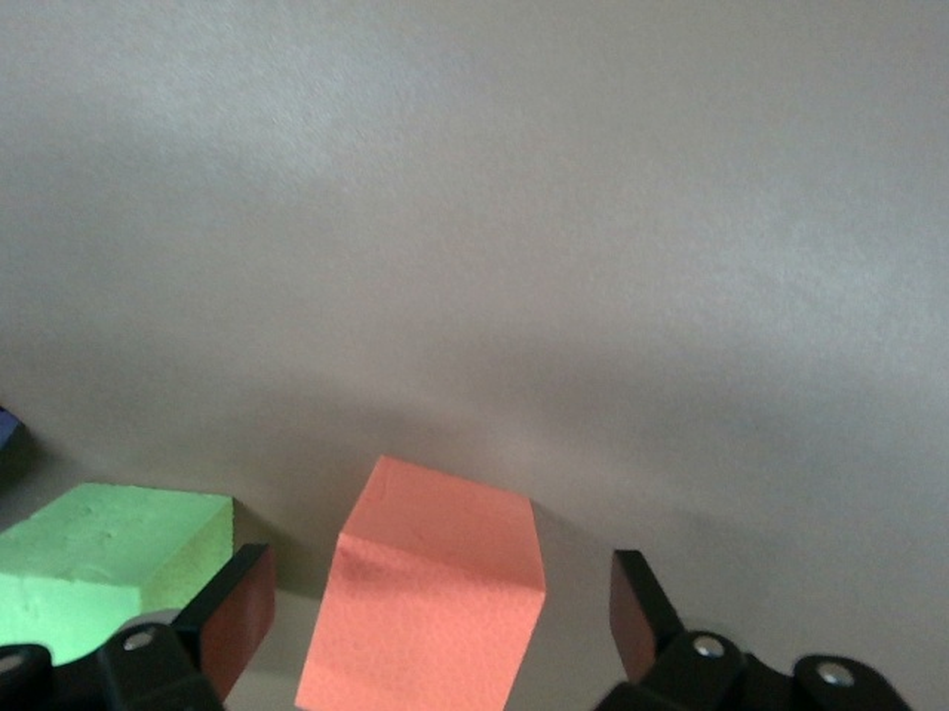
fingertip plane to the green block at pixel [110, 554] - 1.4cm
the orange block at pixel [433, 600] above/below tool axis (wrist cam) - down by 0.4cm
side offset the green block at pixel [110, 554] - left by 10.5cm
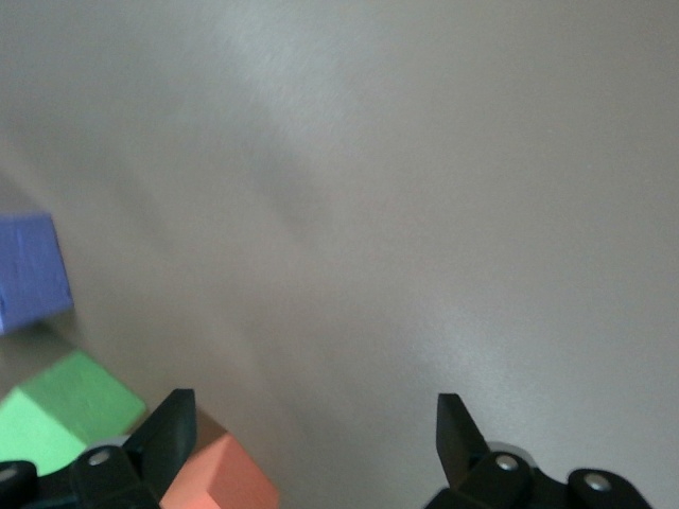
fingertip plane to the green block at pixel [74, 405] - 7.5cm
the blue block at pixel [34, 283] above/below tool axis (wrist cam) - up by 4.0cm
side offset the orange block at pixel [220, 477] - left by 6.5cm
